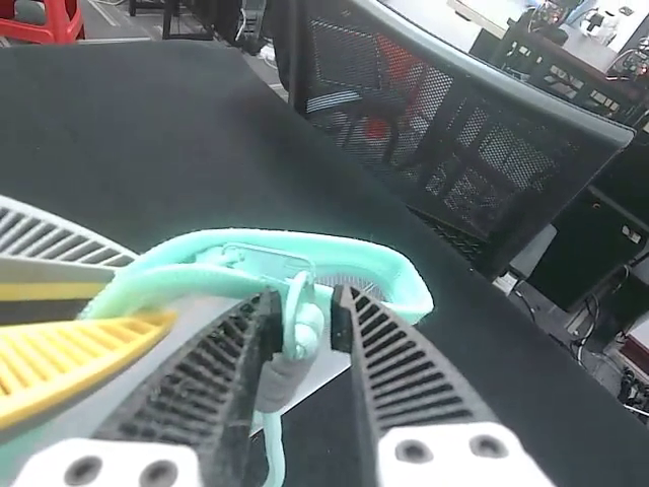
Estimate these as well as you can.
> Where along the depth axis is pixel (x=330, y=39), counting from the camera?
Around 67.7 cm.
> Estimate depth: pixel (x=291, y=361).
Around 13.4 cm.
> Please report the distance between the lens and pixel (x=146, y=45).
Around 65.1 cm.
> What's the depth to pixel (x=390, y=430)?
Around 8.2 cm.
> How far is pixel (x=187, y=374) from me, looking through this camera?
Around 9.5 cm.
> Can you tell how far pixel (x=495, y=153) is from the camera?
Around 61.2 cm.
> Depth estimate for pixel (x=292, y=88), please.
Around 79.5 cm.
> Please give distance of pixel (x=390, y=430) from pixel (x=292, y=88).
Around 77.3 cm.
